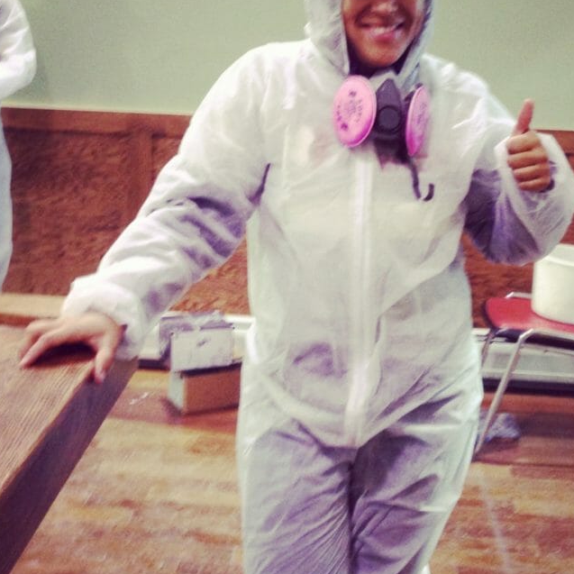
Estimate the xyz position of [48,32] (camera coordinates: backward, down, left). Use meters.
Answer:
(-4.01, -0.96, 0.90)

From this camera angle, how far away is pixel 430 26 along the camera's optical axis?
1590mm

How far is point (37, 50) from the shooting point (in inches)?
159

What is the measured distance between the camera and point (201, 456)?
3308 millimetres

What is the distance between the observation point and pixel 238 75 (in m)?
1.60

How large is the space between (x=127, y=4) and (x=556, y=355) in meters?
2.07

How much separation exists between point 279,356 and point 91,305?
0.36 meters

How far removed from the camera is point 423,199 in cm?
151

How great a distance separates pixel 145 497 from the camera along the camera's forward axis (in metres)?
3.01

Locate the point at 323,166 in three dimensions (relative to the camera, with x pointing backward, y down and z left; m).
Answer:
(-1.52, -0.17, -0.05)

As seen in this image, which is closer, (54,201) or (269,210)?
(269,210)

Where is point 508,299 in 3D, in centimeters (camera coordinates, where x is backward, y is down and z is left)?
(-352, 4, -74)

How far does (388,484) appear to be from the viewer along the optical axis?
1.56m

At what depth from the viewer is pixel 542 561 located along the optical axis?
2.70m

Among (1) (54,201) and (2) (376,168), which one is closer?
(2) (376,168)

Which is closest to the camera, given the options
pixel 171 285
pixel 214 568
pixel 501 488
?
pixel 171 285

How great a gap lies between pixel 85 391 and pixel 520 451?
2.48 metres

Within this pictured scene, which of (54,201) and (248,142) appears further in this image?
(54,201)

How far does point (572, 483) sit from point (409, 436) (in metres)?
1.80

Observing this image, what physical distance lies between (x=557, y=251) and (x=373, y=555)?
2.18 m

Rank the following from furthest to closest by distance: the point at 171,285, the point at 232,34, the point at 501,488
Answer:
the point at 232,34, the point at 501,488, the point at 171,285

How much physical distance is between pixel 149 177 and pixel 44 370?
2.93m

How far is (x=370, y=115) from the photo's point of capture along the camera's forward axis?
1462mm
